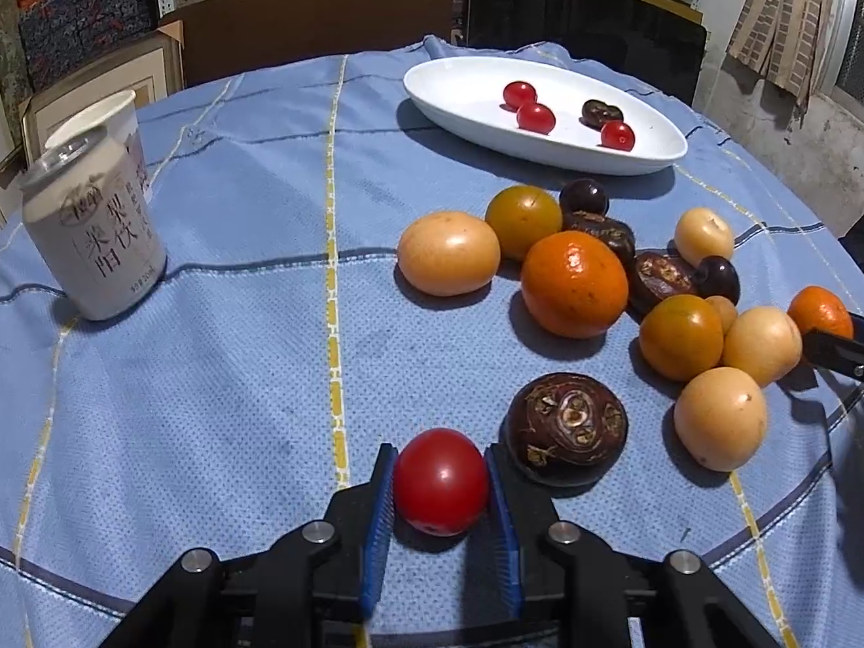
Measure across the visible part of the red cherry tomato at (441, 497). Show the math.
Real span ≈ 3.1 cm
Endpoints: (441, 428), (441, 537)
Apparent span = 537 - 428 = 109 px
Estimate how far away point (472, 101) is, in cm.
32.6
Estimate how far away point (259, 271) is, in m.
0.184
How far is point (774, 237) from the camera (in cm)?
25.6
